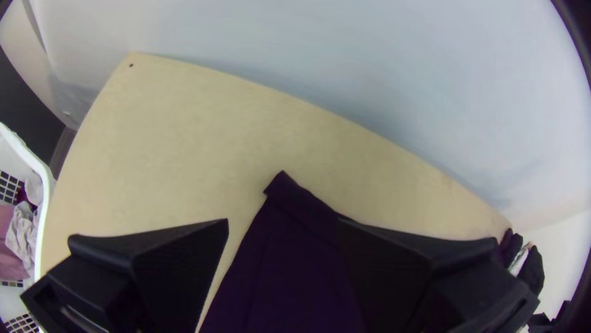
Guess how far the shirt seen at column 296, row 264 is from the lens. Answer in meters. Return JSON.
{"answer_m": 0.208}
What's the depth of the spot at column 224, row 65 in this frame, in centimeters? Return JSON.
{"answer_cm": 25.9}
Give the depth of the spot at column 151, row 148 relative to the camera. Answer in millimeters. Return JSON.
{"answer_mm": 208}
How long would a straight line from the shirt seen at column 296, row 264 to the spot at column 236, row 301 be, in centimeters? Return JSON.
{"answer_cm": 7.4}
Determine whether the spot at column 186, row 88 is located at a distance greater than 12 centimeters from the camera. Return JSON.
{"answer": true}
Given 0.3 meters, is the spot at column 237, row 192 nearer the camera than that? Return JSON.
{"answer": true}
